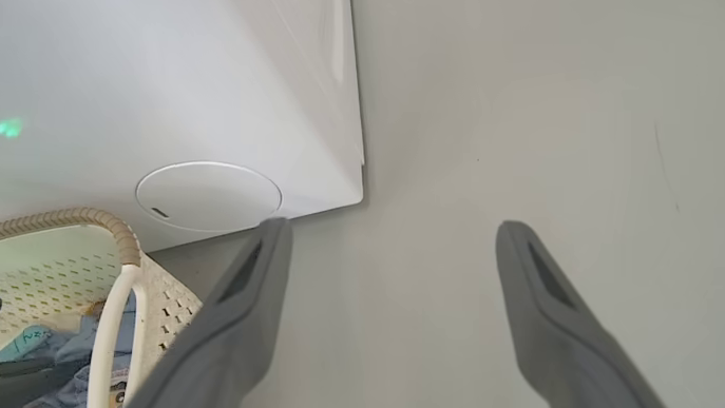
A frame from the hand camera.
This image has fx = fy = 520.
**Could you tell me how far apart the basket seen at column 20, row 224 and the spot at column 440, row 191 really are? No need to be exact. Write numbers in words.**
Three hundred thirteen millimetres

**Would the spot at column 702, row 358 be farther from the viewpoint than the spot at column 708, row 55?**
No

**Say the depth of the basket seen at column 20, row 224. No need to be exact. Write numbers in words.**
Three hundred eighty-one millimetres

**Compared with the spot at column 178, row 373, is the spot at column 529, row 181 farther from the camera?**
Yes

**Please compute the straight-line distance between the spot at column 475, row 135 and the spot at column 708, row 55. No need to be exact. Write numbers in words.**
One hundred ninety-three millimetres

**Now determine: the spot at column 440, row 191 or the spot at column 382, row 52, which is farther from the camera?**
The spot at column 382, row 52

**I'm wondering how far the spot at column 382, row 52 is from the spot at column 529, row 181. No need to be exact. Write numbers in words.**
Two hundred four millimetres

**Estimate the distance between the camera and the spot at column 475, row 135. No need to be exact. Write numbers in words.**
Four hundred thirty millimetres

